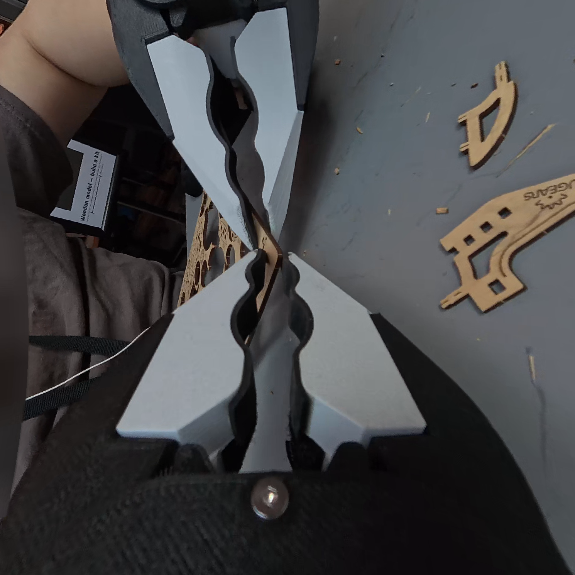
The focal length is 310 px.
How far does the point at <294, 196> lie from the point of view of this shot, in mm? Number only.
198
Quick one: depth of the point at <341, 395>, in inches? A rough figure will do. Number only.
3
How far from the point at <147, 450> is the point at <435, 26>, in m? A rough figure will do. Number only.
0.19
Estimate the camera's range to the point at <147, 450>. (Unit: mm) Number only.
60
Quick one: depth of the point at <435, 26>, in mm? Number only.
135
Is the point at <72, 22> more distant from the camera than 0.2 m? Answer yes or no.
Yes.
